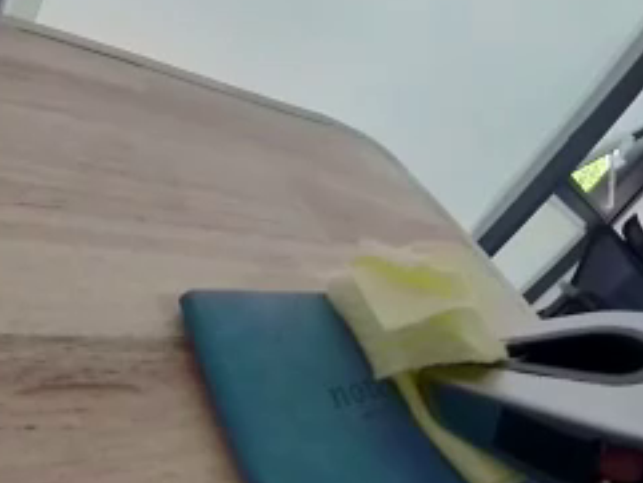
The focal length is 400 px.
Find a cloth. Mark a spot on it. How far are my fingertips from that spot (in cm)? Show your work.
Where the fingertips would meet: at (325, 482), depth ≈ 11.0 cm
Cloth: at (414, 316), depth ≈ 15.0 cm
Forward = object depth − fingertip depth = 15.0 − 11.0 = 4.0 cm
Right of the fingertips ≈ 3.7 cm
Down from the fingertips ≈ -4.6 cm
Distance = √(forward² + right² + down²) = √(4.0² + 3.7² + (-4.6)²) = 7.1 cm
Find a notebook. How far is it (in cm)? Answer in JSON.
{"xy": [297, 396], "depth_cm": 13.6}
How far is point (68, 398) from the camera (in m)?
0.104
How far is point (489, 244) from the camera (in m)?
1.454
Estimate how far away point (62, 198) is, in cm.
15.6
